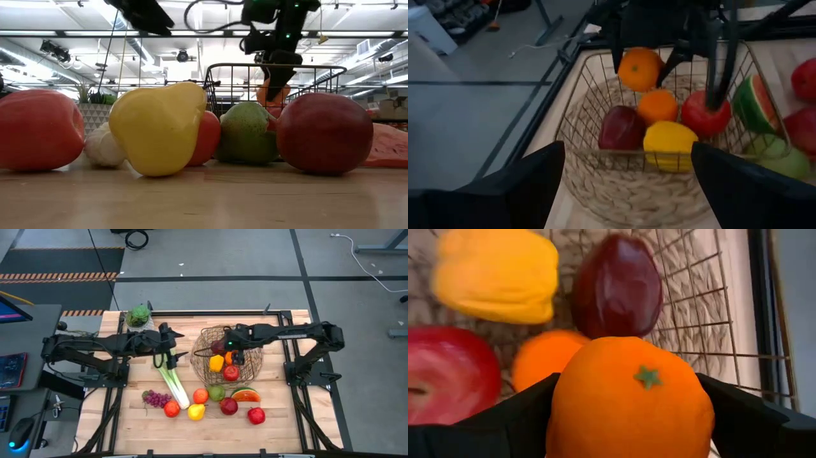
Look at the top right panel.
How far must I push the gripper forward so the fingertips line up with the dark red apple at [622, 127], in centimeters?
22.7 cm.
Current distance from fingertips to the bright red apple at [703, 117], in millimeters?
261 mm.
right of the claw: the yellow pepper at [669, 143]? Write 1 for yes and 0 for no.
1
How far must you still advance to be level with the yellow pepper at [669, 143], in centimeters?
18.2 cm.
